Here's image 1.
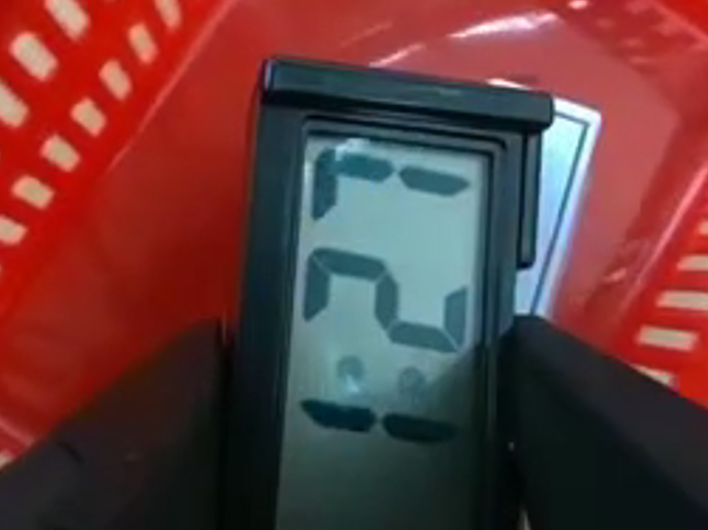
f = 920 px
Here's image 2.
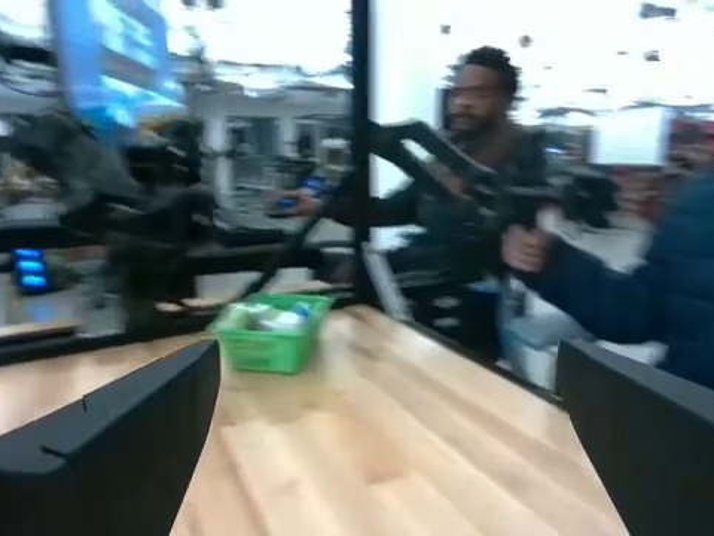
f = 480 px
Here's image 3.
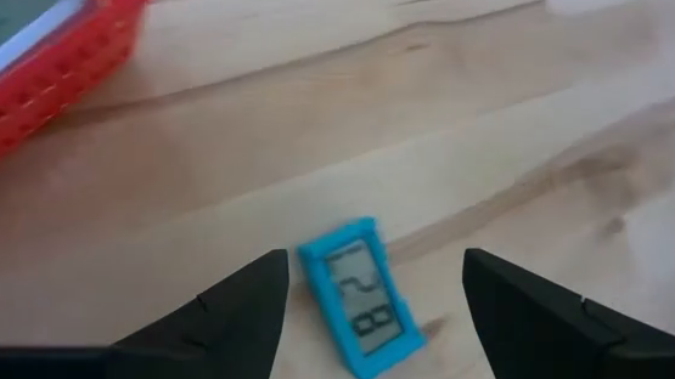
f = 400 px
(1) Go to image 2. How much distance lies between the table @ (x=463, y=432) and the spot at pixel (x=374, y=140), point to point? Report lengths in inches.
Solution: I'd say 19.7 inches.
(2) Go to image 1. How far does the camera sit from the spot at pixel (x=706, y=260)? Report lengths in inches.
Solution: Approximately 5.9 inches.
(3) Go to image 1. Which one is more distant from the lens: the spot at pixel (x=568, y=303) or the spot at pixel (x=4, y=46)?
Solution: Looks like the spot at pixel (x=568, y=303).
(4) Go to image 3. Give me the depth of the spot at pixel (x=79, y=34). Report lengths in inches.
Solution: The depth is 4.4 inches.
